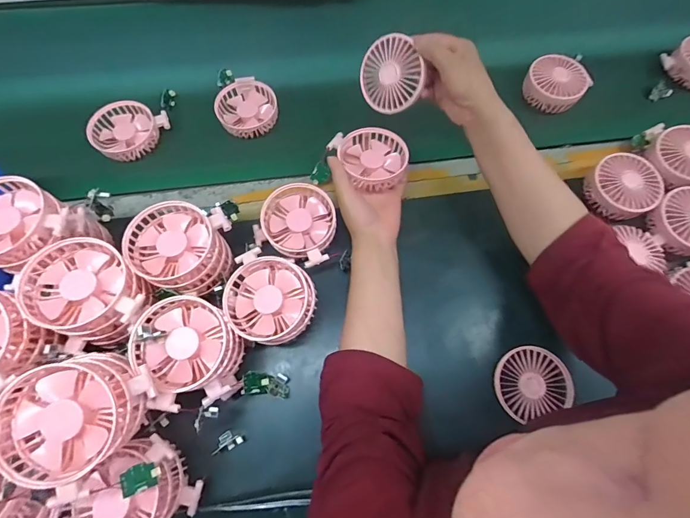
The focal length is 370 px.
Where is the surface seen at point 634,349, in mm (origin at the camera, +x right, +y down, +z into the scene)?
(254, 79, 322)

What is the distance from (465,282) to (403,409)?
18.8 centimetres

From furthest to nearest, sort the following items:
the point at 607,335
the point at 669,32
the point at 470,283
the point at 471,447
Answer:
1. the point at 669,32
2. the point at 470,283
3. the point at 471,447
4. the point at 607,335

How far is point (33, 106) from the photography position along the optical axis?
622 mm

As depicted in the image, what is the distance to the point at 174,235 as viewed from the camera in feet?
1.380

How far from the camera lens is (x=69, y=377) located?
331 millimetres

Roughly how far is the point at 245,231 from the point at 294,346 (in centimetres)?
17.1

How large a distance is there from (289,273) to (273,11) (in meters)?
0.634

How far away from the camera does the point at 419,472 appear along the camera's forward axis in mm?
334

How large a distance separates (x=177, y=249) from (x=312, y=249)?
148mm

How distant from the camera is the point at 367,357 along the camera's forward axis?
16.16 inches

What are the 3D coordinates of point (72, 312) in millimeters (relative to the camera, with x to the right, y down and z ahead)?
(-269, 52, 382)

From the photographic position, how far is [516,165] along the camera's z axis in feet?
1.350

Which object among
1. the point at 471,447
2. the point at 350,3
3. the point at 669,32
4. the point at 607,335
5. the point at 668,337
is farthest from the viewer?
the point at 350,3

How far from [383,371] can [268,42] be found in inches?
29.44

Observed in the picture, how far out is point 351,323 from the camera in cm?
42.7

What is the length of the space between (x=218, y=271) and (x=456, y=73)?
35.6 centimetres

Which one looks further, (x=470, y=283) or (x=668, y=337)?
(x=470, y=283)

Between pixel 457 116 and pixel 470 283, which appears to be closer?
pixel 457 116

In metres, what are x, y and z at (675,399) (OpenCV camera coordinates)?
(0.274, 0.116, 0.304)

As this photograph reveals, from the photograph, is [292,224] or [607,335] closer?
[607,335]

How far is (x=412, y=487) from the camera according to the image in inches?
11.95

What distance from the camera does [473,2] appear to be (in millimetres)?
724
